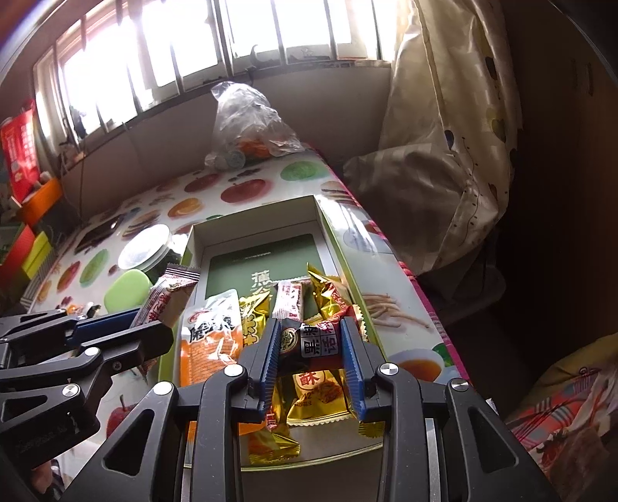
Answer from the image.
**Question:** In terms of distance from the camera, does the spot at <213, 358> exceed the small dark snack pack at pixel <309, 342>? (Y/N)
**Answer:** Y

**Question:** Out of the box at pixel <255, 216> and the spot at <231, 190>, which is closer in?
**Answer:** the box at pixel <255, 216>

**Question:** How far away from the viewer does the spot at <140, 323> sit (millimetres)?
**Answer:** roughly 104mm

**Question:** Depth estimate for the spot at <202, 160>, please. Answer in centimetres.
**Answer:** roughly 56.4cm

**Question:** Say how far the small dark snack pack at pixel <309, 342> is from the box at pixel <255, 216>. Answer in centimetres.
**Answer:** roughly 18.8cm

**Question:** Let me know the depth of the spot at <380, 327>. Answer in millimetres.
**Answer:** roughly 171mm

